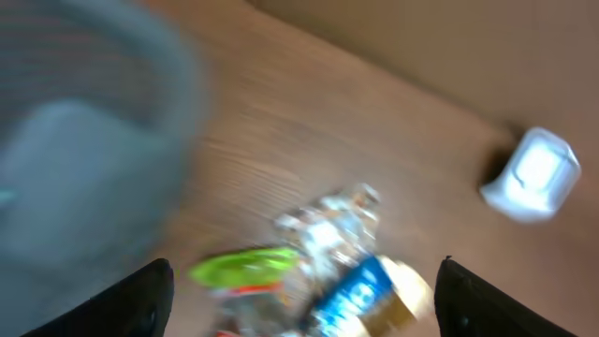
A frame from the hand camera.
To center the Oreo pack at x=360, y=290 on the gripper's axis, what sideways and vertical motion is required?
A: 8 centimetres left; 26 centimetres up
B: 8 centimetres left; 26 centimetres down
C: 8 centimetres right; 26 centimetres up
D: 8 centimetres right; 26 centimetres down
D: 8 centimetres right; 26 centimetres down
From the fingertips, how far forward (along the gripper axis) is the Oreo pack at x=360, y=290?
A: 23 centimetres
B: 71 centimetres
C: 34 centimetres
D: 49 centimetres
A: 23 centimetres
